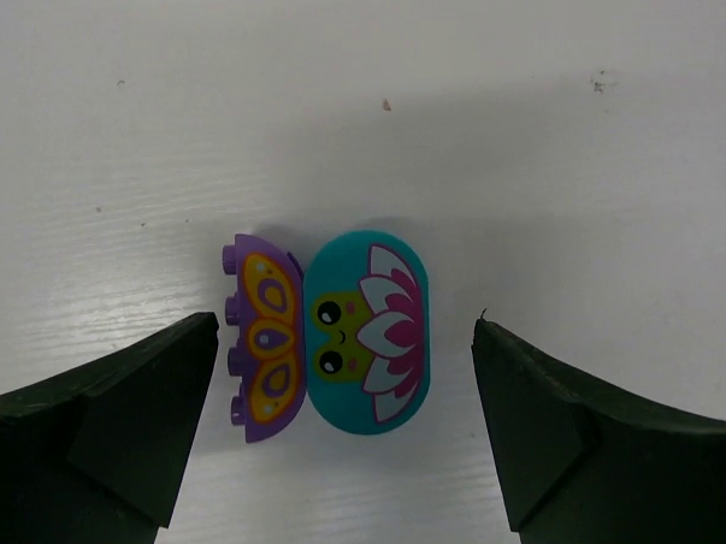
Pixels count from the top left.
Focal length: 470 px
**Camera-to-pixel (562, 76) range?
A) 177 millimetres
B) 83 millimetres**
A)

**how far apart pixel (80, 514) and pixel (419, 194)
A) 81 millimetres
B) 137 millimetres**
B)

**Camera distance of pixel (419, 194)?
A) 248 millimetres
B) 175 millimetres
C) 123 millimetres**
B)

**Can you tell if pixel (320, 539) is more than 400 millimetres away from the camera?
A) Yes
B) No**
B)

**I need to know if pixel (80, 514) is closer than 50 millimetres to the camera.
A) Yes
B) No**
B)

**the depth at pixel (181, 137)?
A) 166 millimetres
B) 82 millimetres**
A)

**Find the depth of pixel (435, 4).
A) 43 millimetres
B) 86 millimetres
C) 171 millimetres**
C)

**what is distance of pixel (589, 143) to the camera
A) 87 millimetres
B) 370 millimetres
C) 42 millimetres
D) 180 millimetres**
D)

